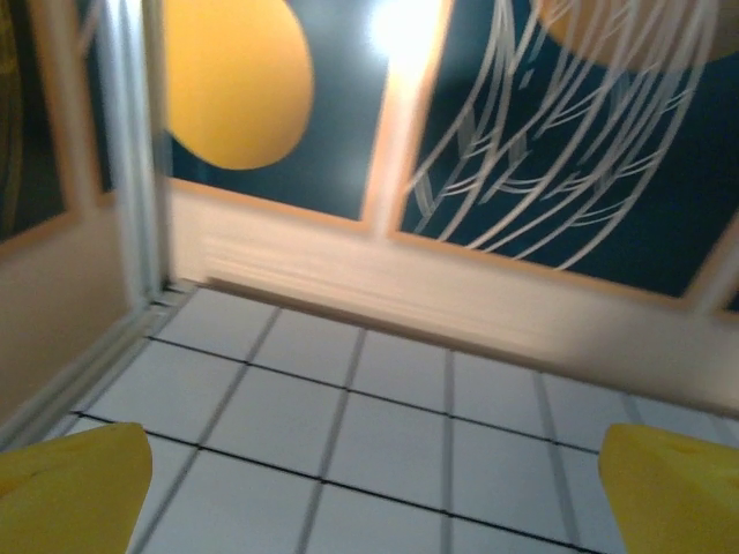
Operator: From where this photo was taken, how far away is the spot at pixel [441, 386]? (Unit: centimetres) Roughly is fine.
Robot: 46 cm
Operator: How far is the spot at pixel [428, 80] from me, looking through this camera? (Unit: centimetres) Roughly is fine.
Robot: 41 cm
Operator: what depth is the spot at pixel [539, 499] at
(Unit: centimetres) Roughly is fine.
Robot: 37 cm
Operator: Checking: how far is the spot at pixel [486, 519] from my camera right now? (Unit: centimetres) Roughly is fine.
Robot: 35 cm
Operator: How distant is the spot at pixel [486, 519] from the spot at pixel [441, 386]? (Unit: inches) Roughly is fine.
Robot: 5 in
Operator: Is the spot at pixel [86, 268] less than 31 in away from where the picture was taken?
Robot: yep
